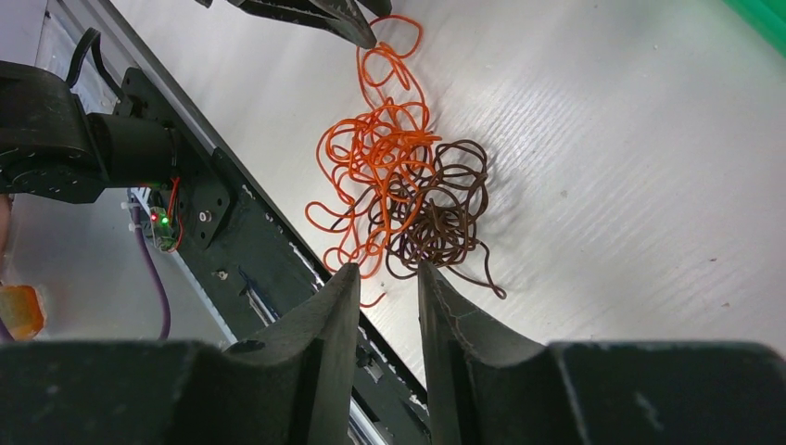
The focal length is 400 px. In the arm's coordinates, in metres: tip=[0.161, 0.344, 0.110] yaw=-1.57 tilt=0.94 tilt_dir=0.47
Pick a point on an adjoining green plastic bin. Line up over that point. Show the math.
Adjoining green plastic bin: pixel (767, 27)
Going straight down, the gripper lands at: (475, 241)
Offset right in the image ~ 0.116 m
Offset up in the image ~ 0.088 m
Image right, in the arm's axes = (cos(yaw), sin(yaw)) = (cos(-1.57), sin(-1.57)) = (0.001, -1.000)
Image up, in the arm's axes = (-sin(yaw), cos(yaw)) = (1.000, 0.001)
Move = offset right * image right + offset up * image up = 0.116 * (0.001, -1.000) + 0.088 * (1.000, 0.001) = (0.088, -0.116) m
Target = tip + move = (0.161, 0.344) + (0.088, -0.116) = (0.249, 0.228) m
Distance to move = sqrt(0.088**2 + (-0.116)**2) = 0.146 m
Already lined up (within 0.02 m)? 0.146 >= 0.02, so no
